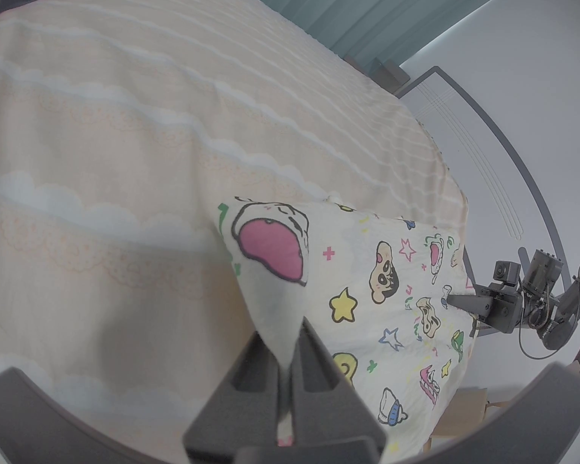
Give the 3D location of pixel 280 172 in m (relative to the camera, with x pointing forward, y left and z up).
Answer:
(0.153, 0.007, 0.048)

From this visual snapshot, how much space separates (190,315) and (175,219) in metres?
0.048

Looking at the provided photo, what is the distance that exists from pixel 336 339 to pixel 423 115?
136.9cm

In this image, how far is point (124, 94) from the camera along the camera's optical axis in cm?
8.6

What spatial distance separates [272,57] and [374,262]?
1.139ft

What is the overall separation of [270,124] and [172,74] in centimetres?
10.1

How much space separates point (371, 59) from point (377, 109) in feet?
3.682

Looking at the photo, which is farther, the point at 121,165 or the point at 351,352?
the point at 351,352

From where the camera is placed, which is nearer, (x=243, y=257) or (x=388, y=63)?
(x=243, y=257)

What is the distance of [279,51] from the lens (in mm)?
288

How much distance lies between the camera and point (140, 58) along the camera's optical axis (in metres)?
0.100

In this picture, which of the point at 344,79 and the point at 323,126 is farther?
the point at 344,79

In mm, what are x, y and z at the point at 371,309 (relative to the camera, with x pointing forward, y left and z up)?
(124, -55, -53)

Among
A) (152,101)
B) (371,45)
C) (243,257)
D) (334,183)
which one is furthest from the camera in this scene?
(371,45)

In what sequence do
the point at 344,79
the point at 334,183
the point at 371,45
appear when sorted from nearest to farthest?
the point at 334,183
the point at 344,79
the point at 371,45

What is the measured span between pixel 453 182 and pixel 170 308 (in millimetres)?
803

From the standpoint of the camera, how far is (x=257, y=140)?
0.491 ft

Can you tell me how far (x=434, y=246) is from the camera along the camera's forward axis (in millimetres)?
196

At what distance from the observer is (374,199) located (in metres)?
0.254

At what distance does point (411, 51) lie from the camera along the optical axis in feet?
3.182

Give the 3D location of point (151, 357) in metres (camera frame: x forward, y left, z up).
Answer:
(0.064, 0.057, -0.054)

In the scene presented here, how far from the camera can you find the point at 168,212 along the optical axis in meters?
0.089

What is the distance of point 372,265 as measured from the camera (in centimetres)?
13.4
